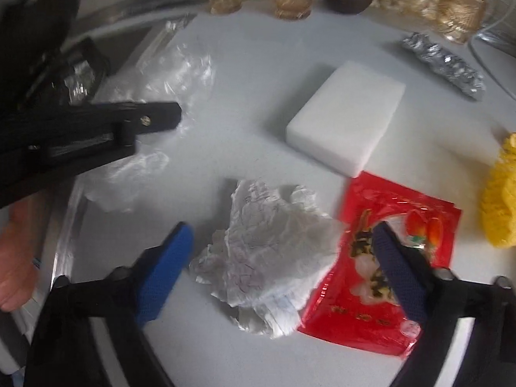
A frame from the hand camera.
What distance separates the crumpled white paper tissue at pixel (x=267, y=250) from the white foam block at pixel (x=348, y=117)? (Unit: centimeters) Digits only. 10.8
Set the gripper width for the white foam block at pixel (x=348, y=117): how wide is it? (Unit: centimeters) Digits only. 6.1
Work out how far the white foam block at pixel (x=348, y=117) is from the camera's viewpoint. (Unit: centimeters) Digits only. 16.8
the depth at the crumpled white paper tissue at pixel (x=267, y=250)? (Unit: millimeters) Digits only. 118
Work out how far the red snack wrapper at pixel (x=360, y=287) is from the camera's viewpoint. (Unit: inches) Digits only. 4.9
